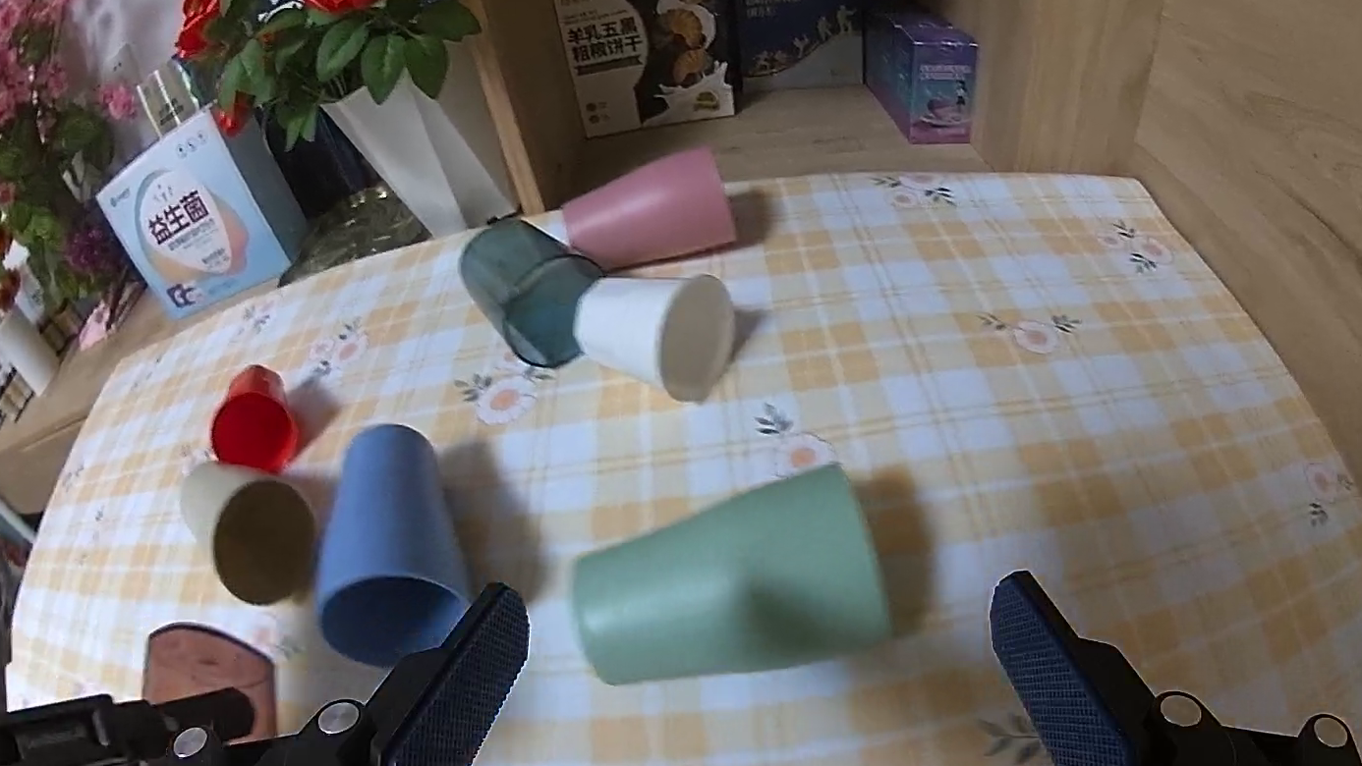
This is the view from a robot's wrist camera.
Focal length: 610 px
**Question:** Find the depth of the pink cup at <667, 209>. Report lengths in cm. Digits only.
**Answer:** 36.6

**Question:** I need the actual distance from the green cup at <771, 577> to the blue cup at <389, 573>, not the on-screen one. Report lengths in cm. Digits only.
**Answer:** 14.3

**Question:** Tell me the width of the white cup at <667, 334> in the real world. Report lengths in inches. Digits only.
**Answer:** 2.1

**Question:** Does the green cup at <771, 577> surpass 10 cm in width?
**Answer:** no

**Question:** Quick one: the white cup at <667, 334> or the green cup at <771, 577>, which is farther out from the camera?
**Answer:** white cup

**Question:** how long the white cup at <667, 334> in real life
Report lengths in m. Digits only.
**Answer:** 0.085

